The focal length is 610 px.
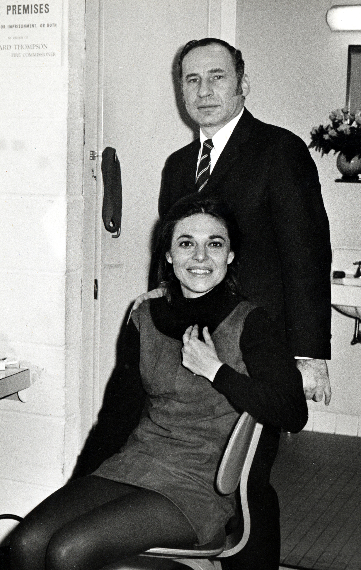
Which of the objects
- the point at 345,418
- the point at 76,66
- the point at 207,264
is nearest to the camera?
the point at 207,264

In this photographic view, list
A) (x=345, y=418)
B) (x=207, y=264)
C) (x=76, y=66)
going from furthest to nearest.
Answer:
(x=345, y=418)
(x=76, y=66)
(x=207, y=264)

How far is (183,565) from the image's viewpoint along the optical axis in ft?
4.04

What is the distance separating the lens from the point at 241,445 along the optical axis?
1.13 m

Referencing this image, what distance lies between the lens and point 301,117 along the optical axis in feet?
5.90

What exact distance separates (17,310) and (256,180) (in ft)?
2.69

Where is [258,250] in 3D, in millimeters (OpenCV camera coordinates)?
(190, -84, 1481)

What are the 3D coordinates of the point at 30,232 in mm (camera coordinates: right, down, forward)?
(-436, -152, 1763)

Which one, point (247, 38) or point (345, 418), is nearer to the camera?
point (247, 38)

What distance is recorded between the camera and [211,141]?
158 centimetres

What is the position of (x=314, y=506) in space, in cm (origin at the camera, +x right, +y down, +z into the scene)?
(50, 82, 224)

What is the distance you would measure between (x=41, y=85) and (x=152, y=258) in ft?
1.99

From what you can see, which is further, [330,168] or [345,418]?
[345,418]

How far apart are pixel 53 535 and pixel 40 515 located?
0.25 ft

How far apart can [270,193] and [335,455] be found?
133 cm

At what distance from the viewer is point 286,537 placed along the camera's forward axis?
2.03m

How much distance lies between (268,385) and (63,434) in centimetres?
87

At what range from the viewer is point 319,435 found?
224 cm

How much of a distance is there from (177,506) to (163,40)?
4.71 ft

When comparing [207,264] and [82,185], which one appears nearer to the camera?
[207,264]

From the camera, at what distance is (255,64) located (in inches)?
70.1

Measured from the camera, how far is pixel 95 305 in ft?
6.26

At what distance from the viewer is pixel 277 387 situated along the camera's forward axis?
1.17 meters
